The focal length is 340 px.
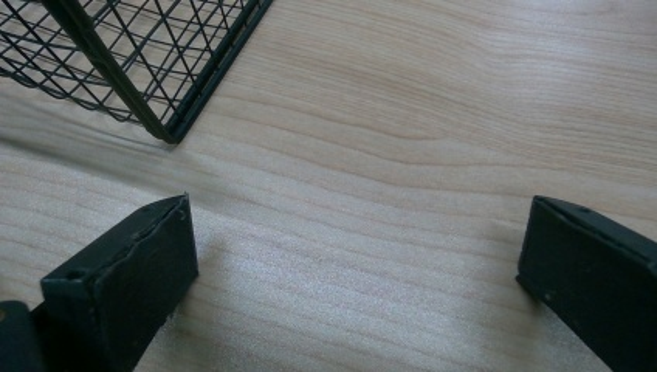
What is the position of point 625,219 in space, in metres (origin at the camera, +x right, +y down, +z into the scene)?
(0.093, 0.011, 0.104)

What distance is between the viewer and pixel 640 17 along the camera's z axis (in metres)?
0.15

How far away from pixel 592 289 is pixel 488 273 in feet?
0.10

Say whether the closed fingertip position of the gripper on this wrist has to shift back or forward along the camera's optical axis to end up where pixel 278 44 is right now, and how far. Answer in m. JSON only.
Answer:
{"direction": "forward", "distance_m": 0.026}

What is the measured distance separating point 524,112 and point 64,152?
16.4cm

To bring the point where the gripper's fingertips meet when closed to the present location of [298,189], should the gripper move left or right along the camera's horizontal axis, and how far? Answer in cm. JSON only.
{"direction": "left", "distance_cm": 1.8}

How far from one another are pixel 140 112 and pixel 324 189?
59 mm

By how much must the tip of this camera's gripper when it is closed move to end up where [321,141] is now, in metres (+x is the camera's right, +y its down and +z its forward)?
(-0.011, -0.022, 0.005)

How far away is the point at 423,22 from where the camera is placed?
145 mm

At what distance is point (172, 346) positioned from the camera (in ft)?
0.29

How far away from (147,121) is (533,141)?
0.418 feet

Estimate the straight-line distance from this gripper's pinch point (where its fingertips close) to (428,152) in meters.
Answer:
0.03

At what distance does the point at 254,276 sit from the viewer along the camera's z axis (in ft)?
0.31

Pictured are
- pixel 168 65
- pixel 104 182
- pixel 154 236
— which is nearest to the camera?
pixel 154 236

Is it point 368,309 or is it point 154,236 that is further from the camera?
point 368,309

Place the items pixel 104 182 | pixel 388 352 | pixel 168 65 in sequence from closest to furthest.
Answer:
pixel 388 352 < pixel 104 182 < pixel 168 65

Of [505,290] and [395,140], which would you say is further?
[395,140]

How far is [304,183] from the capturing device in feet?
0.36

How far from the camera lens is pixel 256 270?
3.80 inches

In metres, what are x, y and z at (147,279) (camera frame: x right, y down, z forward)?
(-0.034, 0.018, 0.064)

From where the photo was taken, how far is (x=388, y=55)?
0.447 ft

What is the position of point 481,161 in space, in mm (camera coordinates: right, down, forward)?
(52, -8, 113)

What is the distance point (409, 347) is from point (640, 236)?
0.06 meters

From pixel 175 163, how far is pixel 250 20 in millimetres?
73

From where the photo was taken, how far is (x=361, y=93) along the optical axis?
127 mm

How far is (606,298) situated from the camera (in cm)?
6.3

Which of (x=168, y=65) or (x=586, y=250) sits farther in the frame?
(x=168, y=65)
